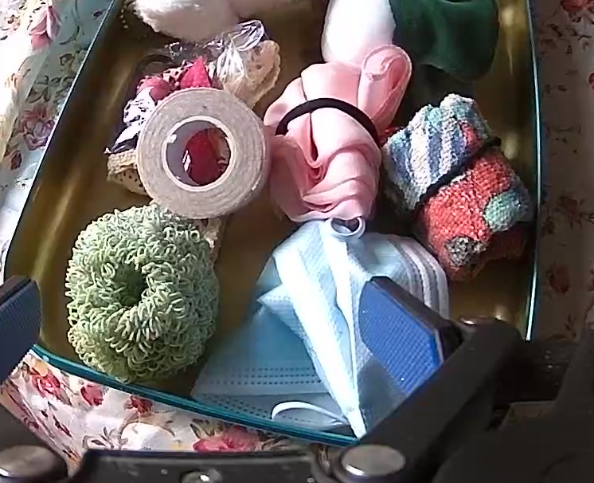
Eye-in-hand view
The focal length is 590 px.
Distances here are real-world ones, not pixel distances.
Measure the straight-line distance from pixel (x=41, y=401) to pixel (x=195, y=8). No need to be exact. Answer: 19 centimeters
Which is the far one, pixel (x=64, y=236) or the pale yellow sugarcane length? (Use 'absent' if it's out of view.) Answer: absent
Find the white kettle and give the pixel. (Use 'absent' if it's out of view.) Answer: absent
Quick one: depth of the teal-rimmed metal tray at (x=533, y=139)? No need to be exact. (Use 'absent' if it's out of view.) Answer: 24 centimeters
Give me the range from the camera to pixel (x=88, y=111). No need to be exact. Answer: 25 centimeters
